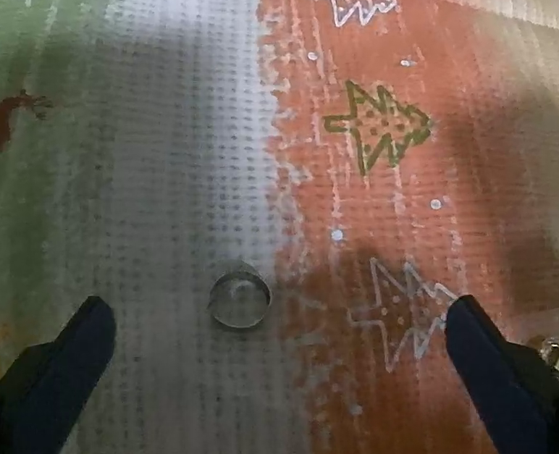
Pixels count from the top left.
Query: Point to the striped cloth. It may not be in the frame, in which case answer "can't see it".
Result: <201, 52>
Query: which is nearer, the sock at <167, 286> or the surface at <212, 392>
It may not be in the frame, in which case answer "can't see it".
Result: can't see it
